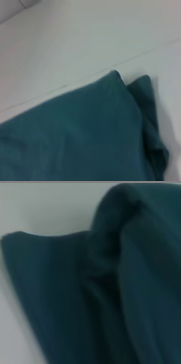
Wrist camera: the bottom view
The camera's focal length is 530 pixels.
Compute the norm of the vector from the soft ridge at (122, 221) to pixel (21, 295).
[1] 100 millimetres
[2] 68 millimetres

2

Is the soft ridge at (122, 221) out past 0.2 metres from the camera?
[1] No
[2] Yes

2

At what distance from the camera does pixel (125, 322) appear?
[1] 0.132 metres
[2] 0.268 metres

2

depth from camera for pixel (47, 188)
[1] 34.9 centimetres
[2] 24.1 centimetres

1

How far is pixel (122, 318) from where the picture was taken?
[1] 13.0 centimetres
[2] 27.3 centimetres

2

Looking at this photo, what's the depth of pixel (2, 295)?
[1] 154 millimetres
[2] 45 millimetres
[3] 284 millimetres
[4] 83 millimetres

3

